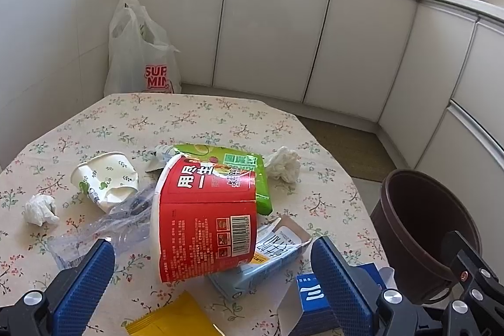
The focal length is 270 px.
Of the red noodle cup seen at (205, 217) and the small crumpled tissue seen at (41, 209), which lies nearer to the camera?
The red noodle cup, it seems.
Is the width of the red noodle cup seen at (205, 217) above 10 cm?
No
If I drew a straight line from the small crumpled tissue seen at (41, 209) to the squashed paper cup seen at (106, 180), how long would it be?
Just about 9.7 cm.
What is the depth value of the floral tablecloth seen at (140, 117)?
52.6 cm or so.
